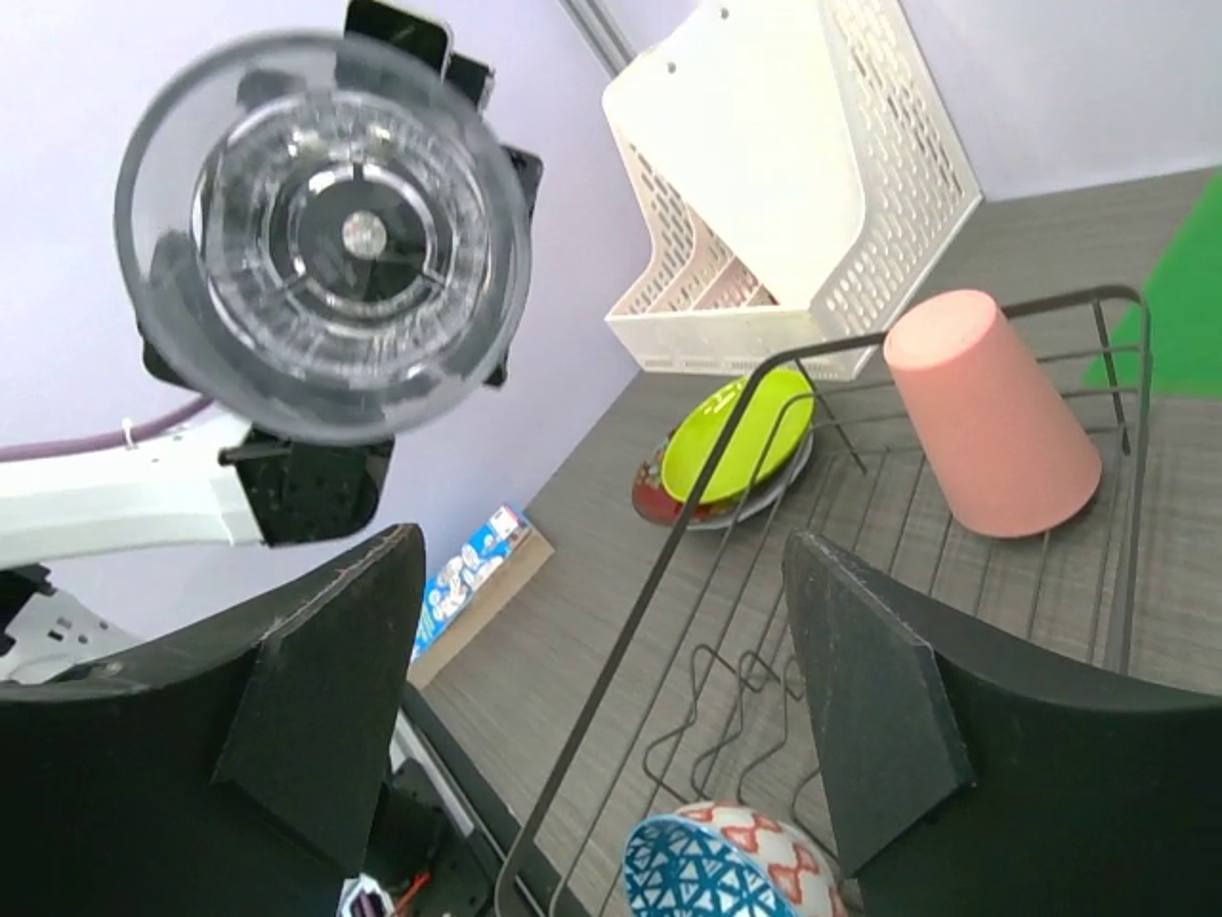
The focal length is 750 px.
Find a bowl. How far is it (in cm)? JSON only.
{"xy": [715, 858], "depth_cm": 31.5}
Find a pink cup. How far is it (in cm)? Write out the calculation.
Position in the image: (1016, 463)
Edges: (911, 312), (1054, 526)
Apparent span = sqrt((1054 - 911)^2 + (526 - 312)^2) = 257 px
Real span: about 14.4 cm
Depth = focal length * real span / apparent span = 750 * 14.4 / 257 = 42.0 cm
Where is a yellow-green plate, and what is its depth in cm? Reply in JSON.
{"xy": [783, 386], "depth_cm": 61.0}
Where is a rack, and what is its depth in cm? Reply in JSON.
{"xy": [718, 725], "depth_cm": 50.0}
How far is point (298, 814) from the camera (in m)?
0.09
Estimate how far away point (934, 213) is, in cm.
69.0
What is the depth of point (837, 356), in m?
0.65
